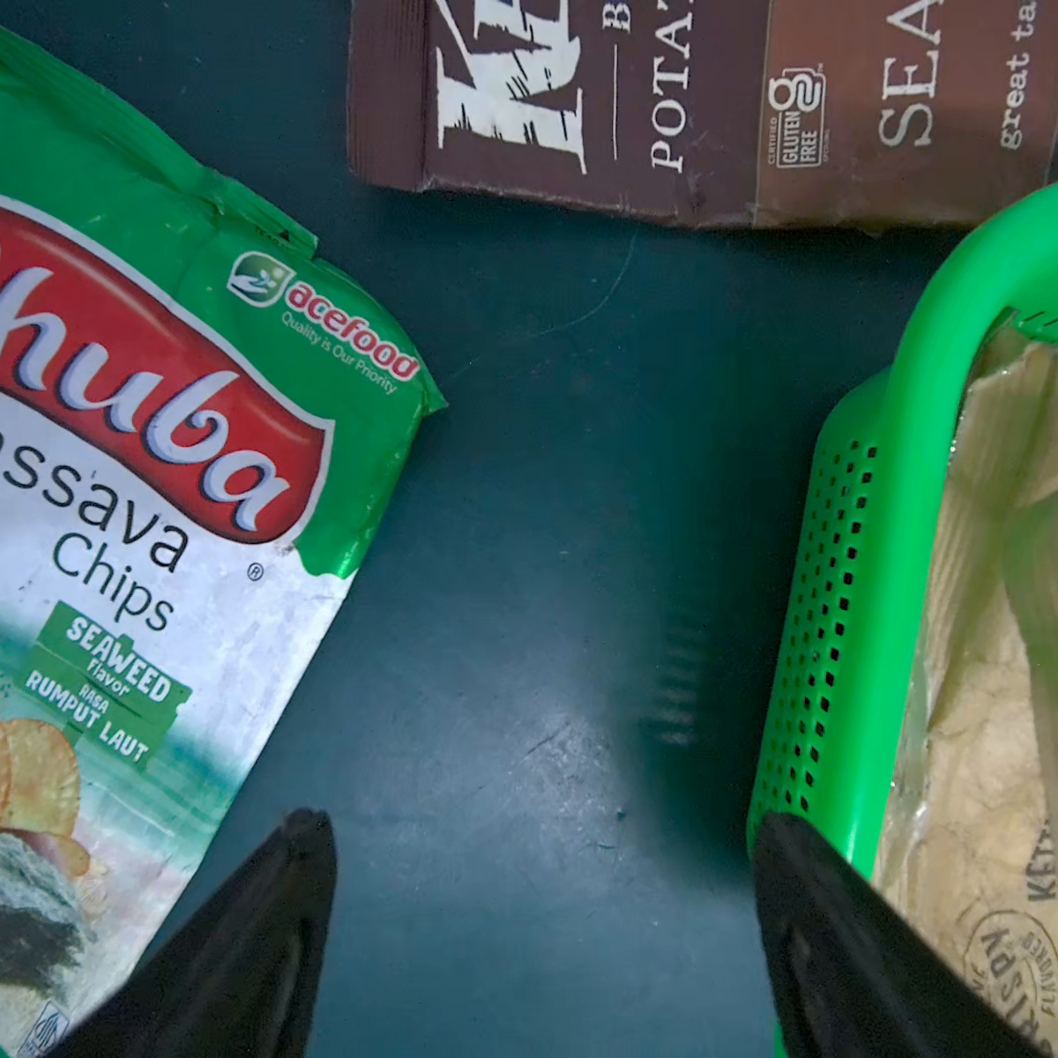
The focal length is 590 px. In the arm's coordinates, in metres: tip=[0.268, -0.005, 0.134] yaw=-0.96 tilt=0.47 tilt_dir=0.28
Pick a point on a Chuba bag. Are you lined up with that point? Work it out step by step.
Chuba bag: pixel (28, 551)
Going straight down, the gripper lands at: (491, 652)
Offset right in the picture ≈ -0.144 m
Offset up in the picture ≈ 0.039 m
Picture right, in the arm's axes = (cos(yaw), sin(yaw)) = (cos(-0.96), sin(-0.96)) = (0.574, -0.819)
Picture up, in the arm's axes = (-sin(yaw), cos(yaw)) = (0.819, 0.574)
Move = offset right × picture right + offset up × picture up = -0.144 × (0.574, -0.819) + 0.039 × (0.819, 0.574) = (-0.051, 0.140) m
Goal = tip + move = (0.268, -0.005) + (-0.051, 0.140) = (0.217, 0.135) m
Distance to move = √((-0.051)² + 0.140²) = 0.149 m
Lined up (within 0.02 m)? 0.149 ≥ 0.02, so no
